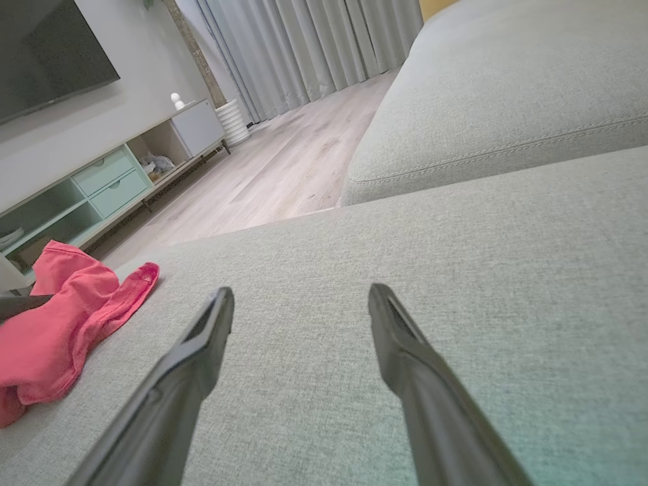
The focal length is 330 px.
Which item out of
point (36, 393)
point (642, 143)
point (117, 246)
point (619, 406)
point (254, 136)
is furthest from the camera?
point (254, 136)

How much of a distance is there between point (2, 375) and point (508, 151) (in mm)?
521

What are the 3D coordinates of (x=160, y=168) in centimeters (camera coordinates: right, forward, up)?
(-125.2, 251.7, 57.3)

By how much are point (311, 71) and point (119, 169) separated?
2246 mm

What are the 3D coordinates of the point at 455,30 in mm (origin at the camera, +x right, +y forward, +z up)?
(415, 1137, 676)

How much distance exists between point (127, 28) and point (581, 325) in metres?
3.483

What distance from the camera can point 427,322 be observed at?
0.529 ft

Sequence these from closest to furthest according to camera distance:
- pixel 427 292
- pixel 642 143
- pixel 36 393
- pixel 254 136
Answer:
1. pixel 427 292
2. pixel 36 393
3. pixel 642 143
4. pixel 254 136

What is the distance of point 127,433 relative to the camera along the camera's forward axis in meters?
0.056

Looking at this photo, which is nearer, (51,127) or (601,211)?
(601,211)

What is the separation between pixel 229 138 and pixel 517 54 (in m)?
3.001

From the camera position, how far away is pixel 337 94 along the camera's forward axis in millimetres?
3327

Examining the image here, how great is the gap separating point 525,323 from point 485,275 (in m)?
0.037

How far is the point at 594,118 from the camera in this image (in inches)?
14.76

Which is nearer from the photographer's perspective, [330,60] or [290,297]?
[290,297]

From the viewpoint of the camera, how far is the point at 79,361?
0.819 feet

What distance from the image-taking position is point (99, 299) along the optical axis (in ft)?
0.980

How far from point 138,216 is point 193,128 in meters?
0.812

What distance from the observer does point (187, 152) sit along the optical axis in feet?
8.399

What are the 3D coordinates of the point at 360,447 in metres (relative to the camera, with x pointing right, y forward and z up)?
(0.014, 0.122, -0.078)

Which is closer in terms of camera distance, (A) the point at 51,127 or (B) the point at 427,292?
(B) the point at 427,292

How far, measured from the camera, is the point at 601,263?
0.511 ft

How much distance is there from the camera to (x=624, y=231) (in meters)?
0.169
